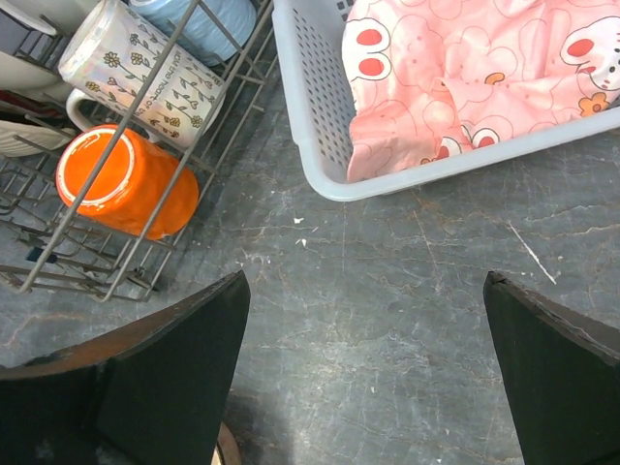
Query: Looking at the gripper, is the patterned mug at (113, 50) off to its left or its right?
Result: Pretty sure it's left.
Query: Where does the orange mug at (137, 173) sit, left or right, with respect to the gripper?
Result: From what I can see, left.
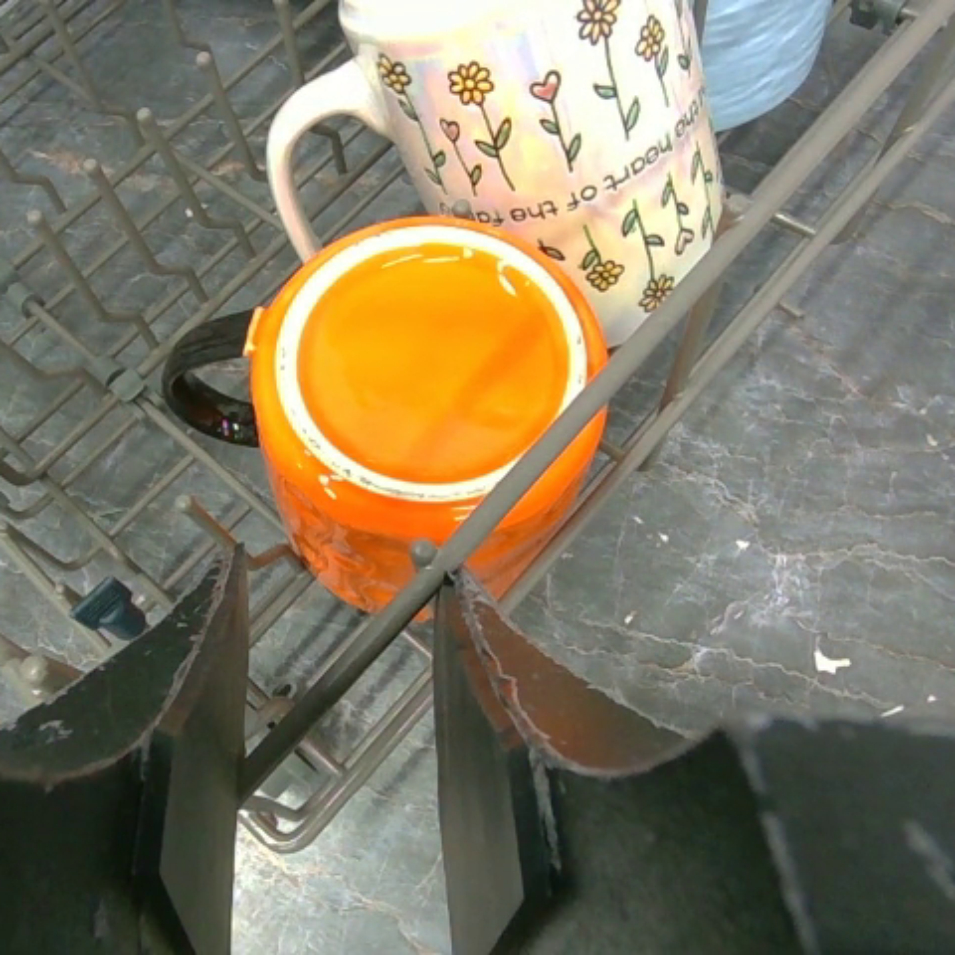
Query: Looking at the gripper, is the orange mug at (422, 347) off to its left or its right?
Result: Pretty sure it's right.
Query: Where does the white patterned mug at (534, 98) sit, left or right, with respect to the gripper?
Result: From what I can see, right.
